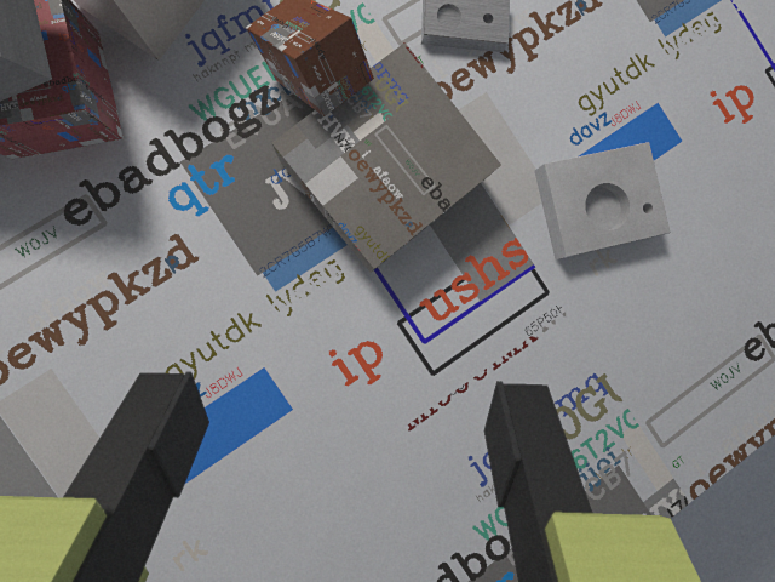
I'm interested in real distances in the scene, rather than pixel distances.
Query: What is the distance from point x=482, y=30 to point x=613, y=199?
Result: 169 millimetres
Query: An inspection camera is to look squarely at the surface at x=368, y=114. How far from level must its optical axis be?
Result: 90 degrees
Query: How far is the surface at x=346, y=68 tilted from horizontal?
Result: 52 degrees
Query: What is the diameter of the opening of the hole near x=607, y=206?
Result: 37 millimetres
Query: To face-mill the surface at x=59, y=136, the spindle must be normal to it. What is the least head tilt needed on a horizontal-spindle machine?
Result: 0 degrees
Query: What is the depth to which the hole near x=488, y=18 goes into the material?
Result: 5 millimetres
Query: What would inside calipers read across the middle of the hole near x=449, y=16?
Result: 20 millimetres
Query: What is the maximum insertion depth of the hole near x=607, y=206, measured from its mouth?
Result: 12 millimetres
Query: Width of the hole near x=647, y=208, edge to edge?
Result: 9 millimetres
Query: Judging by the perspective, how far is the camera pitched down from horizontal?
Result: 84 degrees
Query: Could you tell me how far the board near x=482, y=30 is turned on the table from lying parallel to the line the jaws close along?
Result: 1 degree
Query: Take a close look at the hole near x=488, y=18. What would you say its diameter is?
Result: 8 millimetres
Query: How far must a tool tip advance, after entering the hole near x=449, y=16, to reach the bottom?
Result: 4 millimetres
